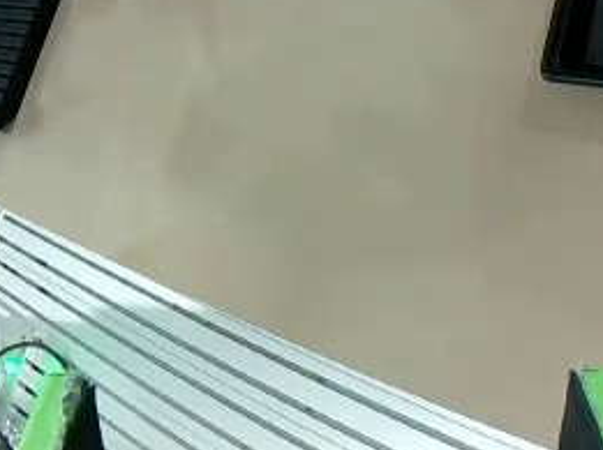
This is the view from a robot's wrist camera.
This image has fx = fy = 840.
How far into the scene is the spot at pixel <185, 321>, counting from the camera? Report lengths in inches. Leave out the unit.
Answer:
33.0
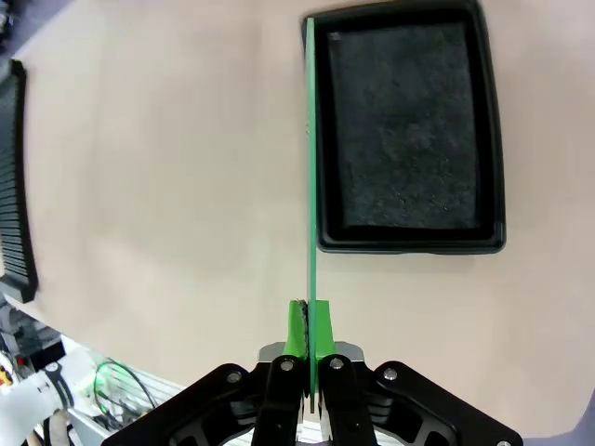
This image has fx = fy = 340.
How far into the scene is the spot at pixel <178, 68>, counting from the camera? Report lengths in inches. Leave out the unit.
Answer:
12.1
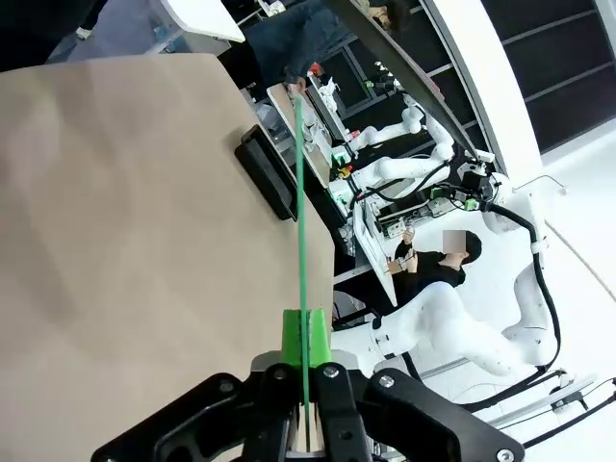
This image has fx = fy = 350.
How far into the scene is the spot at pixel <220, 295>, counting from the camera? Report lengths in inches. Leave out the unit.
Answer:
15.7
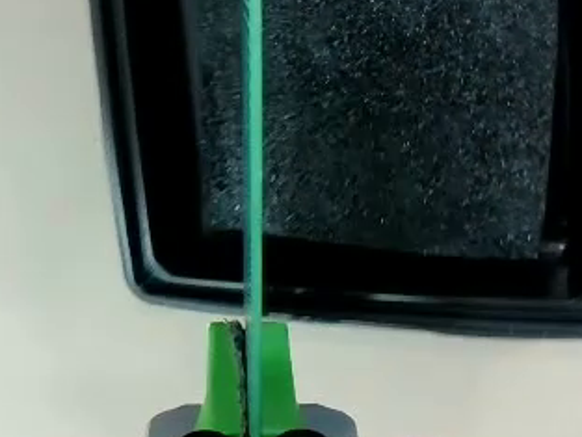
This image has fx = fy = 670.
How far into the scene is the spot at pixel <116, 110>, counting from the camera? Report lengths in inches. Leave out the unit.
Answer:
7.0
